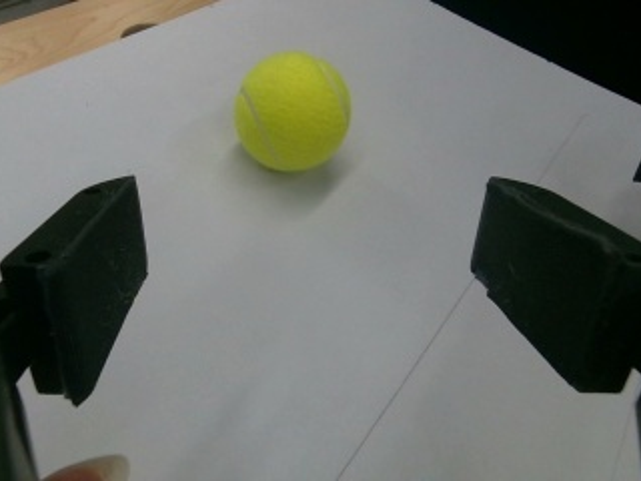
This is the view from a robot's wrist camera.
**Question:** Which lies at a shorter distance from the camera: the tennis ball @ <293, 111> or the surface at <531, 155>?
**Answer:** the tennis ball @ <293, 111>

**Question:** Looking at this photo, is the white board @ <279, 341> farther from the camera than the surface at <97, 261>?
**Answer:** yes

**Question:** How much distance separates the camera from the surface at <243, 83>?
**Answer:** about 9 inches

**Question:** Depth-wise, the surface at <85, 327> or the surface at <219, 193>: which comes first?
**Answer:** the surface at <85, 327>

**Question:** What distance is the surface at <529, 367> from the camera at?
**Answer:** about 9 inches

